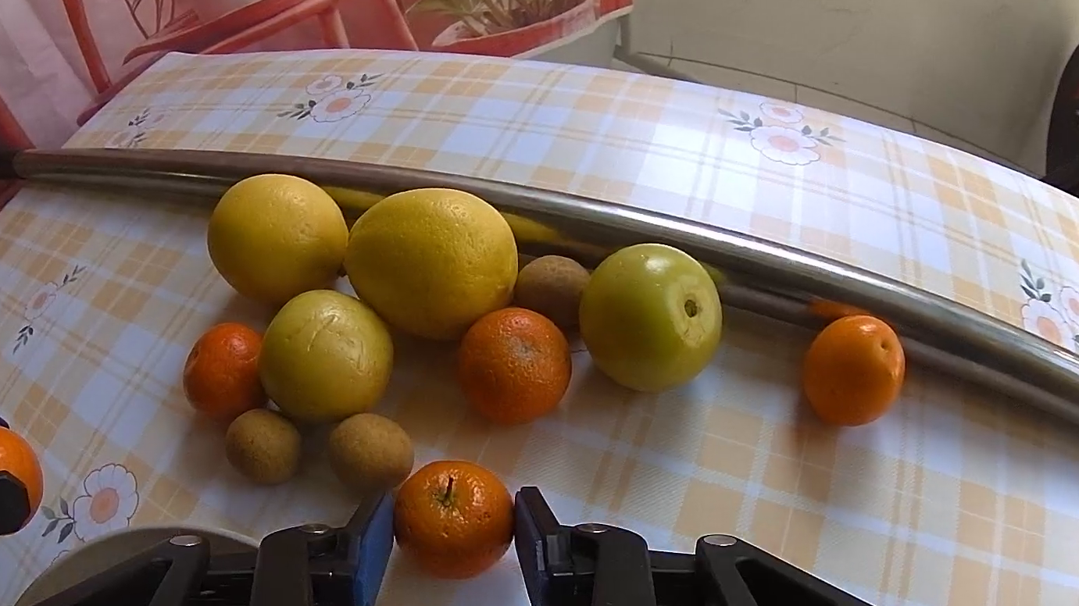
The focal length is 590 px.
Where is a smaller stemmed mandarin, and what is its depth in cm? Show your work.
Pixel: (452, 515)
Endpoints: (454, 461), (454, 579)
Size in the image = 579 − 461 = 118 px
Physical size ≈ 2.8 cm
Depth = focal length × physical size / size in the image = 590 × 2.8 / 118 = 14.0 cm
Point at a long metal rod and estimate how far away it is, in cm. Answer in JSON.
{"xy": [637, 222], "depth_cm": 20.1}
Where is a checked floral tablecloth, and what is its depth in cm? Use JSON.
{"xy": [793, 523], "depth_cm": 15.8}
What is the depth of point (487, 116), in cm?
30.4
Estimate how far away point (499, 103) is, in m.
0.31
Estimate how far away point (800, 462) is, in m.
0.17
